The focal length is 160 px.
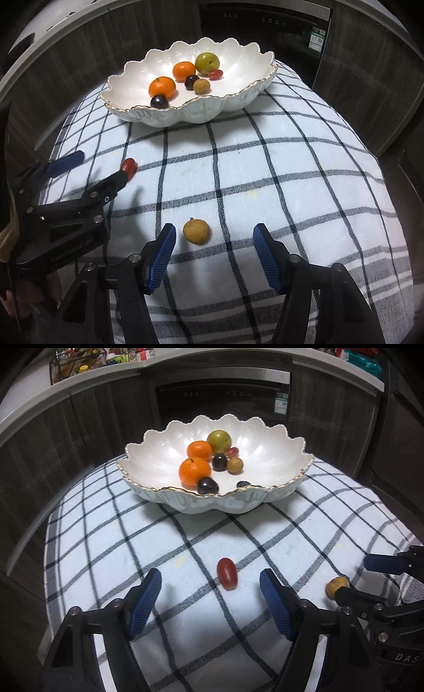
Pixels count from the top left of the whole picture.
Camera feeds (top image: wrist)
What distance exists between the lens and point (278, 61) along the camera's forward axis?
0.316 metres

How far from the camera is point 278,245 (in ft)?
0.263

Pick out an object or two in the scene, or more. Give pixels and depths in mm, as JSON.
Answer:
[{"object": "tan longan", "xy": [197, 230], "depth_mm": 127}, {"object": "white scalloped bowl", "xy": [246, 95], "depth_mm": 155}]

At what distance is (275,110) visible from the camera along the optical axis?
21.5 centimetres

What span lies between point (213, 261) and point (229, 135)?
147 millimetres

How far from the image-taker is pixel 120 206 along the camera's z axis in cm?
16.0

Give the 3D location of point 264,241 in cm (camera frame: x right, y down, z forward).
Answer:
(2.9, 3.4, 8.6)

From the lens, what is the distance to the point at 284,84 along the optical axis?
249 mm

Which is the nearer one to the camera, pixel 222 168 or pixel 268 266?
pixel 268 266

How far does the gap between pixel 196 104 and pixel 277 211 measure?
0.416 feet

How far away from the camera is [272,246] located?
0.261 ft

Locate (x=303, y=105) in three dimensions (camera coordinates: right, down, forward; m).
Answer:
(0.145, -0.125, 0.216)

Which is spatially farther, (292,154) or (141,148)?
(141,148)

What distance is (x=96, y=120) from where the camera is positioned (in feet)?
0.805

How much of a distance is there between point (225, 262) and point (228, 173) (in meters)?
0.088

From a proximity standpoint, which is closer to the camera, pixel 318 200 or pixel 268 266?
pixel 268 266

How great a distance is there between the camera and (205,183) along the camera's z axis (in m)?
0.168

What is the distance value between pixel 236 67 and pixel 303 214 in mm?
287
